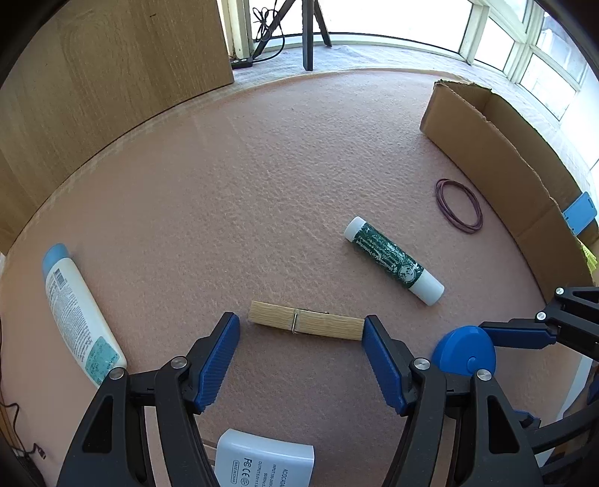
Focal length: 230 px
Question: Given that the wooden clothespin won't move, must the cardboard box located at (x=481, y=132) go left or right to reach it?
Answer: left

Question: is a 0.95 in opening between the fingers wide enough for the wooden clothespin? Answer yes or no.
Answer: yes

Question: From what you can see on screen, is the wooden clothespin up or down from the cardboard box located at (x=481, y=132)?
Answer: down

